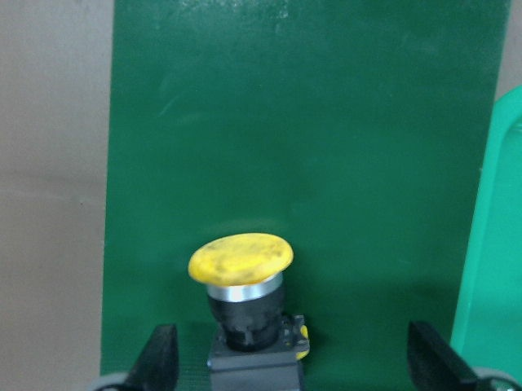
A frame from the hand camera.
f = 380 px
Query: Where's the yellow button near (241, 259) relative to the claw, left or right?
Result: Going by the photo, left.
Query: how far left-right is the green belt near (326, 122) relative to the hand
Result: Close to 13mm right.
